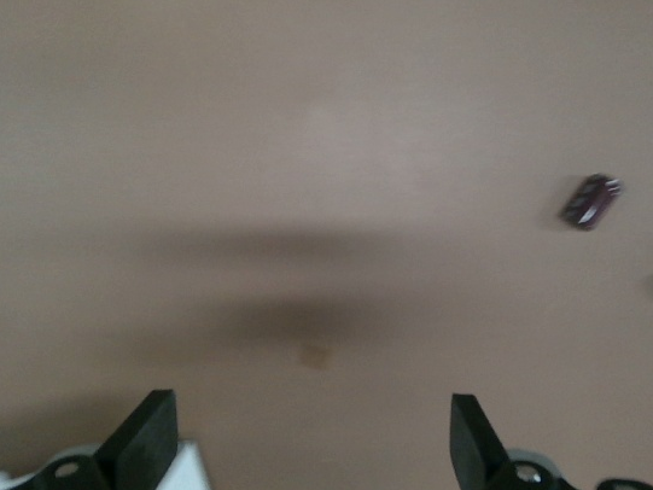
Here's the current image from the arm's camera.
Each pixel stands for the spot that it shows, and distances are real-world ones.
The Euclidean distance from the point at <157, 276> to the point at <124, 353> measures 88 millimetres.
The distance from the point at <642, 325> to the point at <369, 163> is 332 millimetres.
The point at <526, 194> lies at a distance from the point at <635, 221> of about 117 millimetres.
The camera is separated from the point at <635, 221> by 460 millimetres.
The distance from the camera to the point at <124, 353> is 495 millimetres.
From where the picture was taken, the point at <642, 325> is about 473 millimetres away.
Relative to the camera, the point at <369, 163> sits at a depth of 462 millimetres.
